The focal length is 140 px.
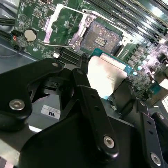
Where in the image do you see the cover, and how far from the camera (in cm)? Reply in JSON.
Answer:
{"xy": [81, 25], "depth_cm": 23.0}

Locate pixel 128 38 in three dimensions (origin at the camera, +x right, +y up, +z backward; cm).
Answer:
(7.9, 7.9, -23.9)

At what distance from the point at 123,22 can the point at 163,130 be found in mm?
185

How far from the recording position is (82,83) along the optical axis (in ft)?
0.316

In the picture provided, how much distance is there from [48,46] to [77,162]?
0.782 feet

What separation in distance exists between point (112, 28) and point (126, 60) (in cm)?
6.8

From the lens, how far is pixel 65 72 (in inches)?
4.36

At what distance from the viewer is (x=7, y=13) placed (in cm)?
25.0

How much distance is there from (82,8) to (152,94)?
0.224 m

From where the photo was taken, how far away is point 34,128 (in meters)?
0.167

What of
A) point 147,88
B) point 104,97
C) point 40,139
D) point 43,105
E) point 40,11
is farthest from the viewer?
point 147,88

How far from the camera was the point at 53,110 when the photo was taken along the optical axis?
0.682 feet

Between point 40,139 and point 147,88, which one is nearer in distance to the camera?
point 40,139

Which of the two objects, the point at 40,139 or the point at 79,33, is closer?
the point at 40,139

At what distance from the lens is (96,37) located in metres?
0.239

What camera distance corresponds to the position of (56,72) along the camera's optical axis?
0.324ft

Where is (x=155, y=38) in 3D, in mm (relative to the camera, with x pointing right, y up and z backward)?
(124, 80, -232)

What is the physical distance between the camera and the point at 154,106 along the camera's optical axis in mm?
283
